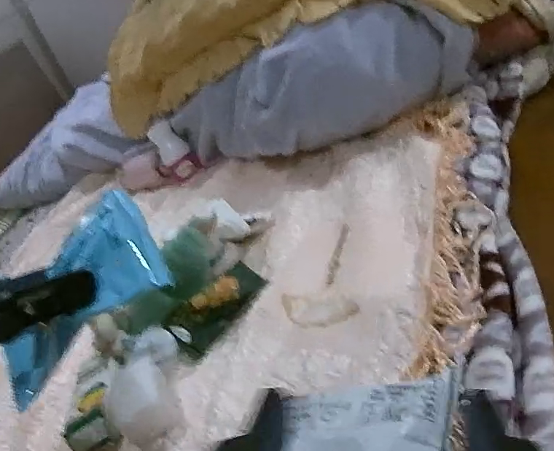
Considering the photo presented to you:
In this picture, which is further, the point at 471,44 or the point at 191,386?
the point at 471,44

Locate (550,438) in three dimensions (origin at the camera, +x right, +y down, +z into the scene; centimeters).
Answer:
(11.8, 9.3, 15.4)

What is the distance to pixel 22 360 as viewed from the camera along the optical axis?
7.81 inches

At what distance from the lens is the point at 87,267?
8.65 inches

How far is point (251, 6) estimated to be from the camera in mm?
494

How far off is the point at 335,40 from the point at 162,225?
0.35 m

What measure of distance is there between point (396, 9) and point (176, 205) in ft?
1.34

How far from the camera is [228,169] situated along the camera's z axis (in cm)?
63.3

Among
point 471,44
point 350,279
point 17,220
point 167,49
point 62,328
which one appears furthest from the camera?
point 17,220

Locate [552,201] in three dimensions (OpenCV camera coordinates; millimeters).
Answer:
(197, -23, 283)

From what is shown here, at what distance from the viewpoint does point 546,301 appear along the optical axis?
223mm

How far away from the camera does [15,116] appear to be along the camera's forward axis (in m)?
1.89

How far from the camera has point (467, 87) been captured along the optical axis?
1.330ft

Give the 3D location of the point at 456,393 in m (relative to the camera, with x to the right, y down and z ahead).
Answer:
(0.076, 0.072, 0.172)

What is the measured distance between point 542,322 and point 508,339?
21 millimetres

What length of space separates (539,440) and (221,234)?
322 mm

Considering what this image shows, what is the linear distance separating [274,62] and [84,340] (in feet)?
1.24

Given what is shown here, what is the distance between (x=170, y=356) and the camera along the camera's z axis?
345 millimetres

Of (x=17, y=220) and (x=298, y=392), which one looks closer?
(x=298, y=392)

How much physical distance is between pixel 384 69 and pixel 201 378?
1.053ft

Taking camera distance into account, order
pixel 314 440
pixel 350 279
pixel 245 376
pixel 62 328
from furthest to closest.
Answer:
pixel 350 279 > pixel 245 376 > pixel 62 328 > pixel 314 440

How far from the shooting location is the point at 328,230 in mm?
385

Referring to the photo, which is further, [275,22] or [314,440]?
[275,22]
